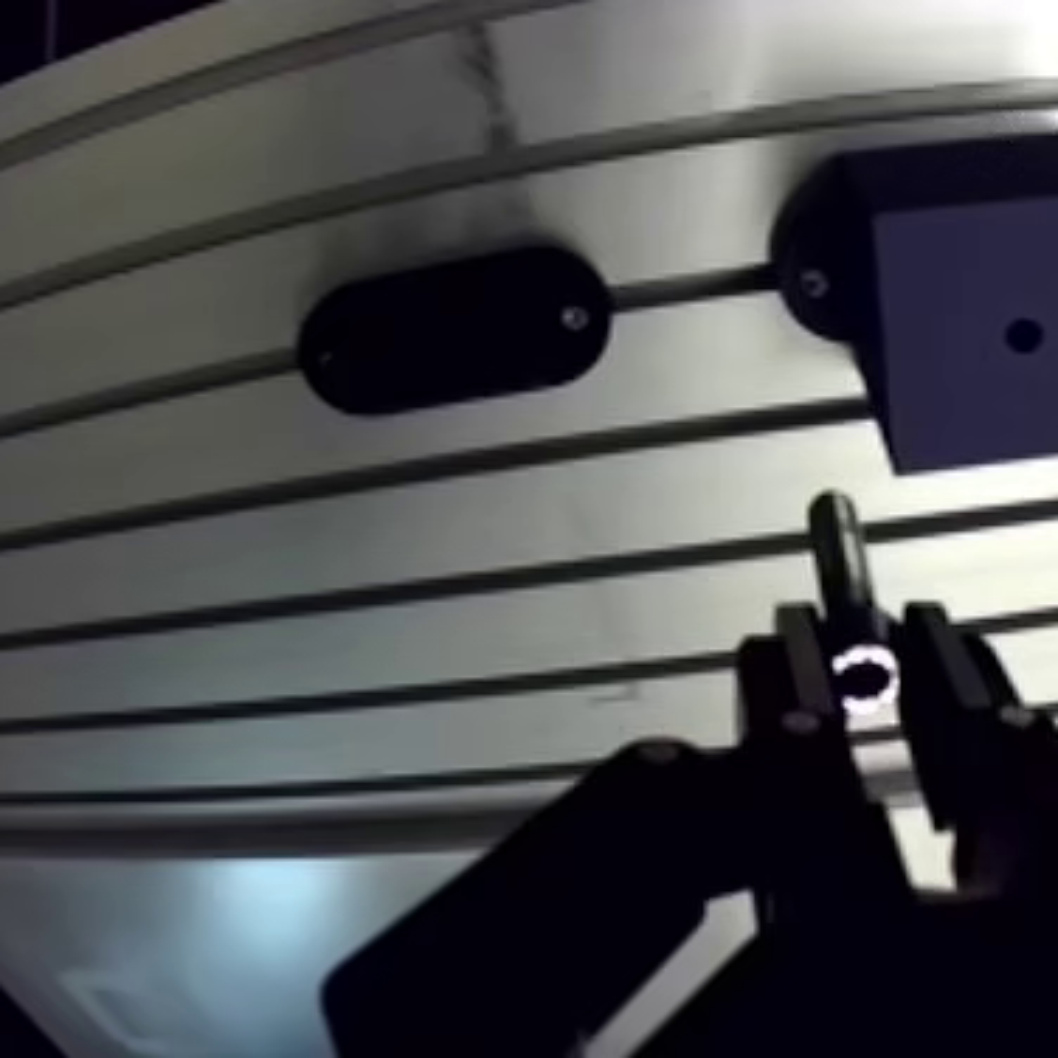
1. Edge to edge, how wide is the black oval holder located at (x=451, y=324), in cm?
4.6 cm
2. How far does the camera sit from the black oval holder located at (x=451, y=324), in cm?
32.6 cm
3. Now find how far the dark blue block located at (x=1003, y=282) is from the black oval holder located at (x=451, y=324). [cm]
16.6 cm
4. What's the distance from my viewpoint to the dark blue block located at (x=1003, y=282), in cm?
25.7 cm
